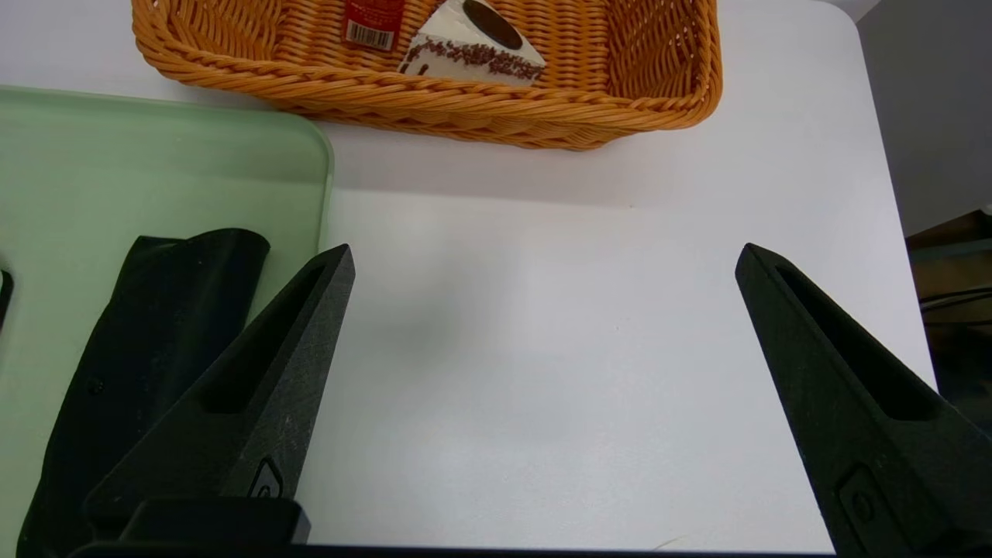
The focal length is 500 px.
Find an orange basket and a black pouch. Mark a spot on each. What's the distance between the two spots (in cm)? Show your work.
Orange basket: at (465, 109), depth ~ 24.7 cm
Black pouch: at (139, 349), depth ~ 23.6 cm
Difference across the image ~ 19.3 cm
Depth difference = 24.7 - 23.6 = 1.1 cm
Total distance = sqrt(difference across the image**2 + depth difference**2) = sqrt(19.3**2 + 1.1**2) = 19.3 cm
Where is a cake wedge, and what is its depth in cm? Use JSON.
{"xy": [472, 55], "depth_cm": 26.8}
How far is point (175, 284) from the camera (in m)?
0.25
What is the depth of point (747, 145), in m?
0.37
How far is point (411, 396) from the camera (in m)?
0.29
